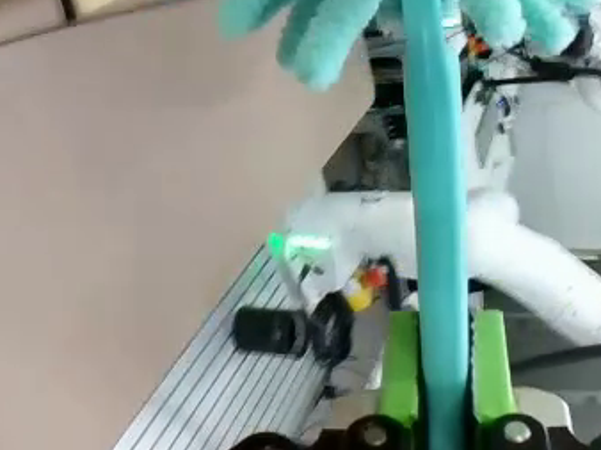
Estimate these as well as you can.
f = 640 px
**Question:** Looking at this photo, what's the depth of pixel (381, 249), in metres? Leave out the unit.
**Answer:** 1.093

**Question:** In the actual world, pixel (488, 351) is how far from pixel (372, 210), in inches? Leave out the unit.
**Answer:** 38.0

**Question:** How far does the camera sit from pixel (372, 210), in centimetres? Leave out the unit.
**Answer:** 108.9

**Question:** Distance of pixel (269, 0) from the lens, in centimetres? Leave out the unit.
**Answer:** 13.4

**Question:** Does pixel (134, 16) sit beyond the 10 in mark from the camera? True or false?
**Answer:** true

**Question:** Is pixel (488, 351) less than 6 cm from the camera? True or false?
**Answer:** false

